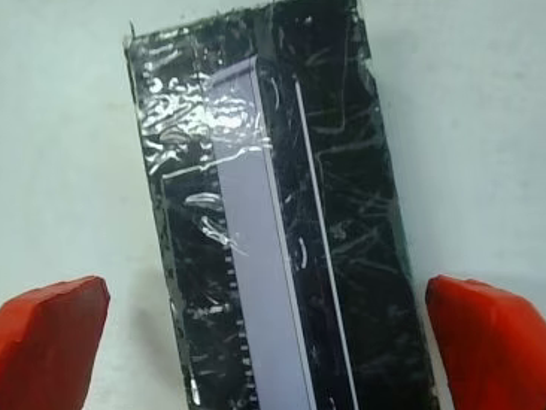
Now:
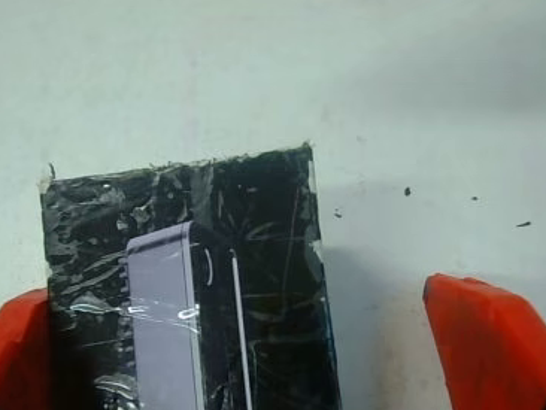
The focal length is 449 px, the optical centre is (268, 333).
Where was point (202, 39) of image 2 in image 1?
out of view
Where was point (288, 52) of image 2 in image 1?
out of view
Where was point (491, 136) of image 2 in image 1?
out of view
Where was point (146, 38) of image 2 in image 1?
out of view
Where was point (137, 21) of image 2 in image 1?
out of view
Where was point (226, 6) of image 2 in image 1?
out of view
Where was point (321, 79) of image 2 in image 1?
out of view
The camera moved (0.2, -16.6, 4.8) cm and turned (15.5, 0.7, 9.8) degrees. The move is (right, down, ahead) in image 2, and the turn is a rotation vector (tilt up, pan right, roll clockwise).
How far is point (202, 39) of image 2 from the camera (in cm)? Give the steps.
Same point in image 1: out of view, so can't triangulate
Estimated depth ≈ 14.3 cm
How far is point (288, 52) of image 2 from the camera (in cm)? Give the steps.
Same point in image 1: out of view, so can't triangulate
Estimated depth ≈ 13.9 cm
